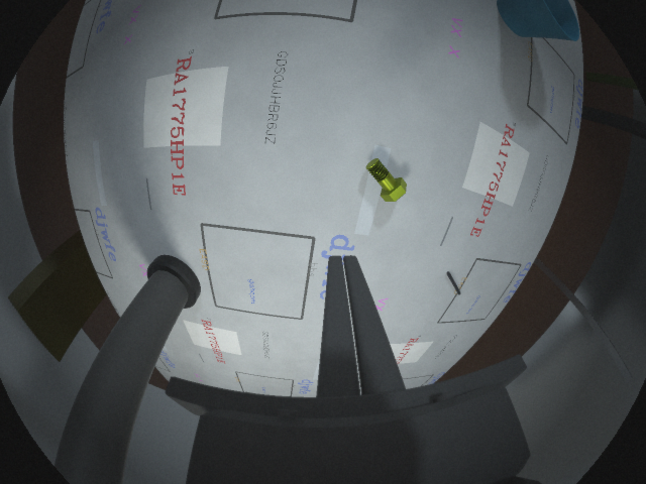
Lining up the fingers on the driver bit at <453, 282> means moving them 7.4 inches to the right and 5.4 inches down.
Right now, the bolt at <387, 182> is 4.8 inches from the gripper tips.
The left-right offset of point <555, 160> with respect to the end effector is 14.1 inches to the right.
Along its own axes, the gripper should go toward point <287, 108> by 1.6 inches to the left and 3.0 inches up.
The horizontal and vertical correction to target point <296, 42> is 1.3 inches to the left and 5.7 inches up.
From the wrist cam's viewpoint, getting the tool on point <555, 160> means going up.
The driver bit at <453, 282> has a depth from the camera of 11.1 inches.
